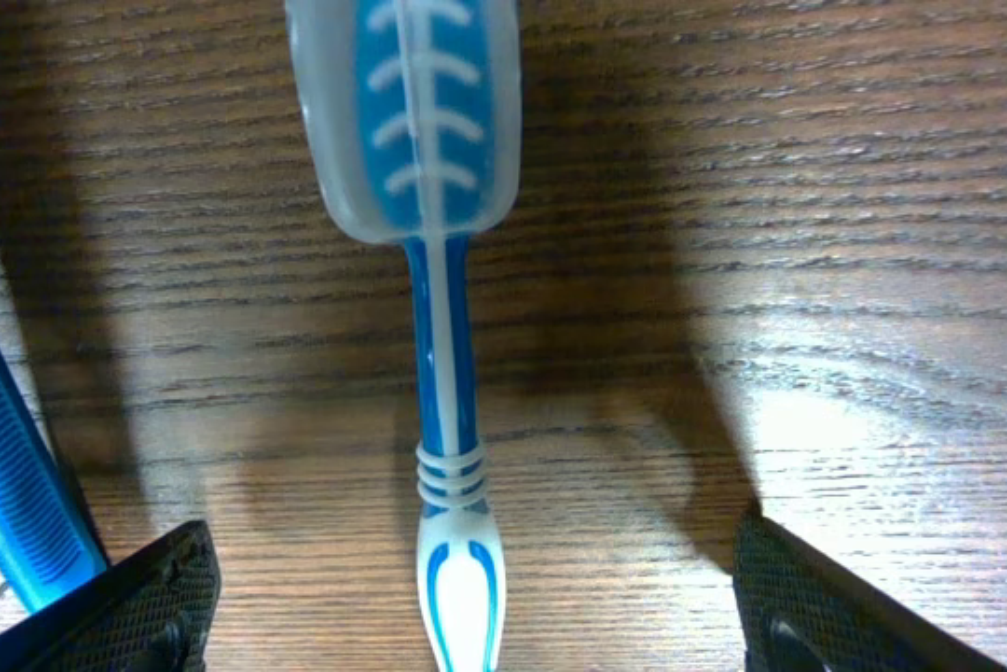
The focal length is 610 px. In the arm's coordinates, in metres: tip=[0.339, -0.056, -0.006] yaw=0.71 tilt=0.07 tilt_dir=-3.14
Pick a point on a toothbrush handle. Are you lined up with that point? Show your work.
Toothbrush handle: pixel (442, 376)
Spot straight below the gripper: (457, 556)
Error right in the image: about -0.001 m
Error up in the image: about 0.038 m
Image right, in the arm's axes = (cos(yaw), sin(yaw)) = (cos(0.71), sin(0.71)) = (0.758, 0.652)
Image up, in the arm's axes = (-sin(yaw), cos(yaw)) = (-0.652, 0.758)
Move = error right * image right + error up * image up = -0.001 * (0.758, 0.652) + 0.038 * (-0.652, 0.758) = (-0.026, 0.028) m
New position = tip + move = (0.339, -0.056) + (-0.026, 0.028) = (0.313, -0.028) m
Length of the move = sqrt((-0.026)^2 + 0.028^2) = 0.038 m
Lined up (within 0.02 m)? 0.038 >= 0.02, so no
